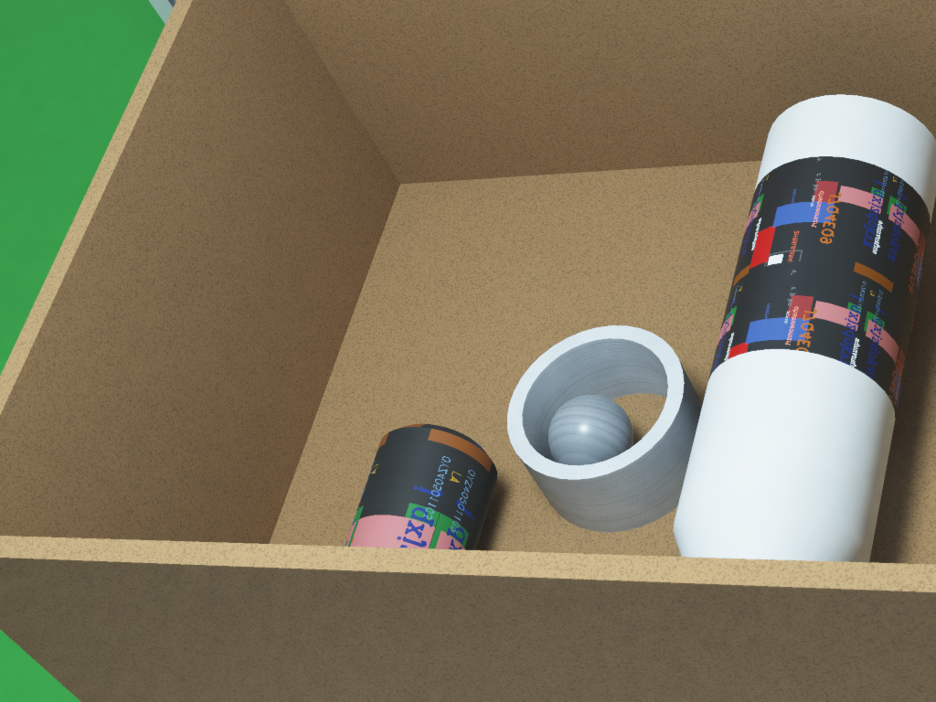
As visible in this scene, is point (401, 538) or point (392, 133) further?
point (392, 133)

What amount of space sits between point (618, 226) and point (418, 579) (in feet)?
1.362

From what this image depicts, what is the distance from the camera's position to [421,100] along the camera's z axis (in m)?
1.150

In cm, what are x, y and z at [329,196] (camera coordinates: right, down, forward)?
(-7.8, -8.7, 115.0)

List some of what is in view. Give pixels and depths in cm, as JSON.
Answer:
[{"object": "bottle", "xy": [813, 338], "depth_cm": 91.7}]

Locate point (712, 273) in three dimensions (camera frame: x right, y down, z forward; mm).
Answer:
(130, -41, 1080)

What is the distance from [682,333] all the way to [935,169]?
0.155 meters

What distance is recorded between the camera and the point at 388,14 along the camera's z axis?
1098mm

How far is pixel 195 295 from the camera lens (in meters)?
1.032

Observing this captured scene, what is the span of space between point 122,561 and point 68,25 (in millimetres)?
2281

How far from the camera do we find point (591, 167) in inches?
45.66

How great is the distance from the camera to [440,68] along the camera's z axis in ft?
3.685

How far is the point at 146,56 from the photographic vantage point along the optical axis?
2854 mm

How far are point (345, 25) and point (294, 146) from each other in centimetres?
7.2

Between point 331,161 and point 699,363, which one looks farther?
point 331,161

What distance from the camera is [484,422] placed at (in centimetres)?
108.0

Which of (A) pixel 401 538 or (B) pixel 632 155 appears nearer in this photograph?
(A) pixel 401 538

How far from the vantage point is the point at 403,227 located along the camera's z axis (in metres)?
1.197
